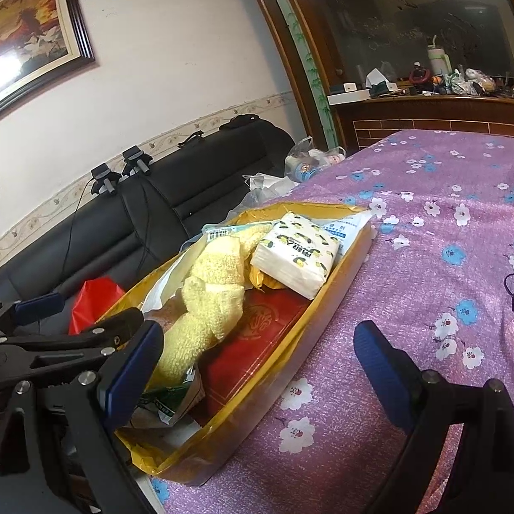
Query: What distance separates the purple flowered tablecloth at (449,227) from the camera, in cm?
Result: 24.3 centimeters
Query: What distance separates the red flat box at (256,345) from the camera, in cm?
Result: 17.6 centimeters
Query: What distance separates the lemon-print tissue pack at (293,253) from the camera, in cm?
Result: 18.5 centimeters
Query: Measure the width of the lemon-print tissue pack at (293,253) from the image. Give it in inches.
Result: 2.2 inches
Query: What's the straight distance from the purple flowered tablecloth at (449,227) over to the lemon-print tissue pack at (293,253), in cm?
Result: 20.9 centimeters
